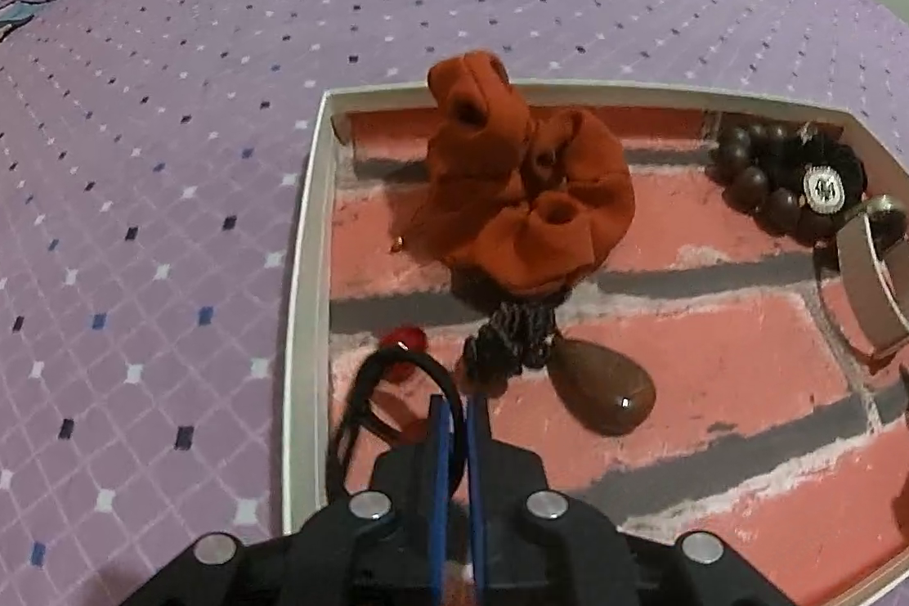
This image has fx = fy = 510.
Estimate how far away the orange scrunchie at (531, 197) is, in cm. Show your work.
Physical size ≈ 7.6 cm
Edge pixels: (432, 138), (614, 245)
Apparent size = sqrt((614 - 432)^2 + (245 - 138)^2) = 211 px
Distance from the camera = focal length * physical size / apparent size = 510 * 7.6 / 211 = 18.4 cm
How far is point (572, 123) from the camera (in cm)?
18.8
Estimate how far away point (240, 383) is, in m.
0.159
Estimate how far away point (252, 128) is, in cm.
26.0
